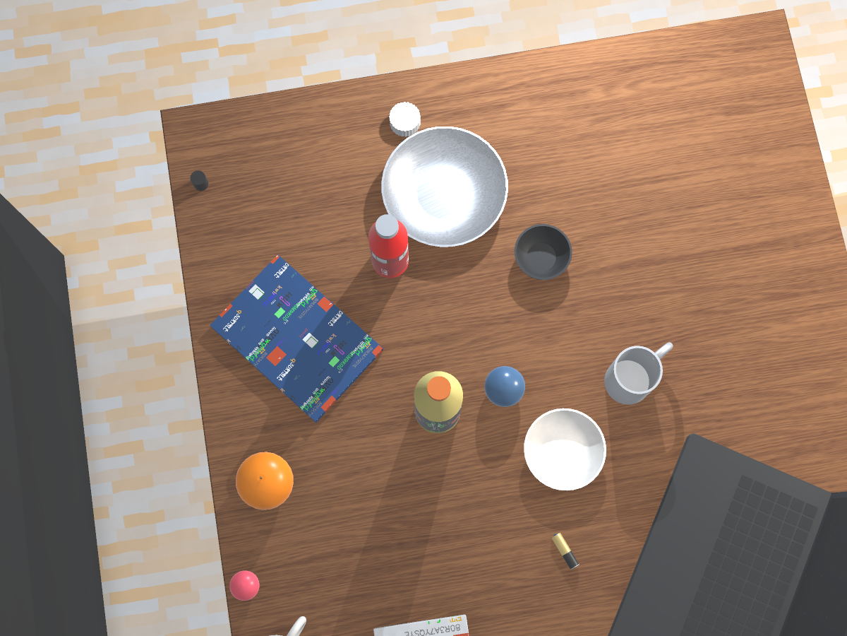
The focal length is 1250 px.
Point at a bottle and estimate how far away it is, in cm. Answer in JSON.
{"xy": [437, 401], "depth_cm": 160.0}
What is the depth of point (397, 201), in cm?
182.1
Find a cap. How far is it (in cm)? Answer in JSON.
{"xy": [404, 119], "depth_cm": 184.2}
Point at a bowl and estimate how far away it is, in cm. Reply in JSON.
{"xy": [445, 186], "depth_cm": 183.8}
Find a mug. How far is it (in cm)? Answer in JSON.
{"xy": [634, 374], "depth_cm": 177.6}
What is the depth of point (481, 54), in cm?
257.8
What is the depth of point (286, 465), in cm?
170.4
